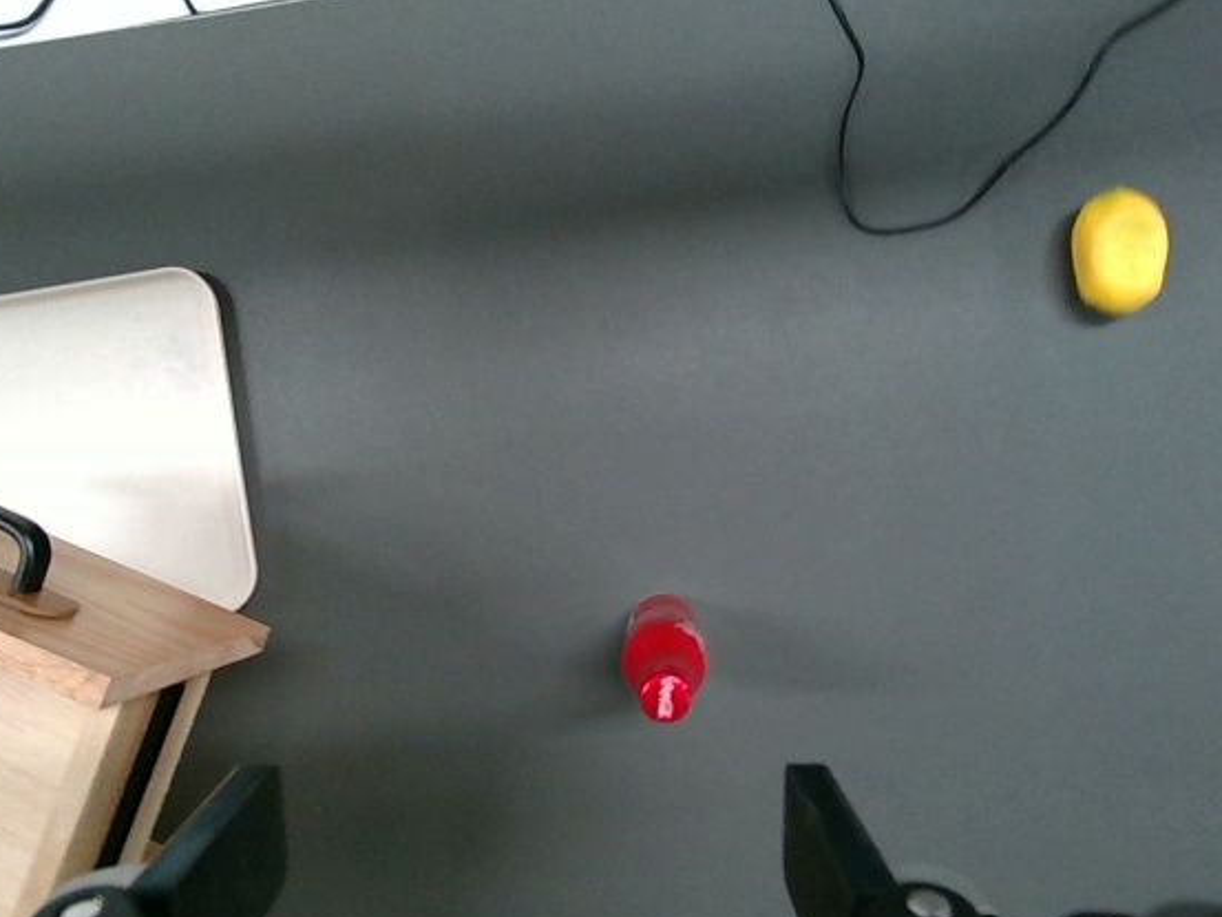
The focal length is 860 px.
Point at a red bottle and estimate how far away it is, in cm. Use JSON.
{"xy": [664, 652], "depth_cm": 48.8}
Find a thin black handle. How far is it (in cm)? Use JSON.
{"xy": [34, 549], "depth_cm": 39.0}
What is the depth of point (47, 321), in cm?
65.9
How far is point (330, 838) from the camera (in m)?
0.66
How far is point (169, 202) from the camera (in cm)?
64.6
